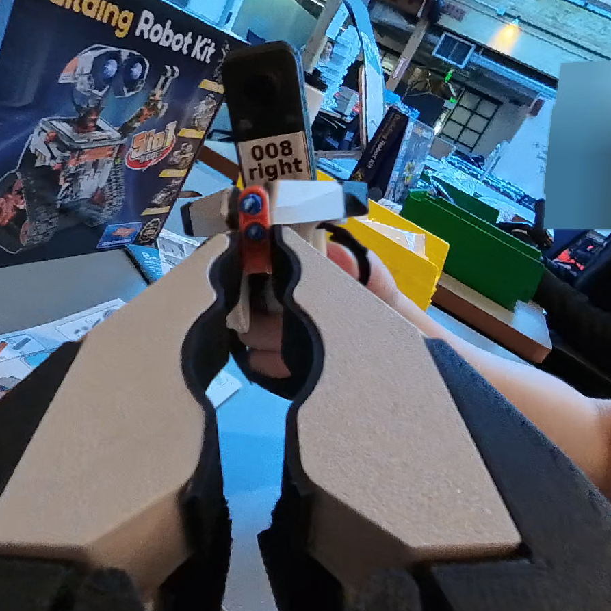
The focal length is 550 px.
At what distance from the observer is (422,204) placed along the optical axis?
3.491 ft

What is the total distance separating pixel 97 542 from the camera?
0.064 m

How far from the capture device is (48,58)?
322mm

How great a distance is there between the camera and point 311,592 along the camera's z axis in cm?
27.5

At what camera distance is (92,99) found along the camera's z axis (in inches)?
14.67
